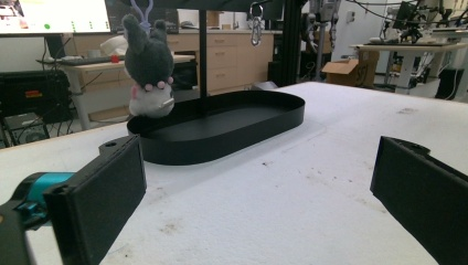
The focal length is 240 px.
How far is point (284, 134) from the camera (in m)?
0.35
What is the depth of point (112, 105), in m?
1.72
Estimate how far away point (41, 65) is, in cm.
247.5
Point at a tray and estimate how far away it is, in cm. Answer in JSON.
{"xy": [213, 125], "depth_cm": 38.2}
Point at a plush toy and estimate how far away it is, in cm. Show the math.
Position in the image: (148, 56)
Opposite edges: (147, 34), (152, 117)
Apparent span = √((152 - 147)² + (117 - 34)²) = 83 px
Physical span ≈ 10.4 cm
Distance = focal length × physical span / apparent span = 240 × 10.4 / 83 = 30.1 cm
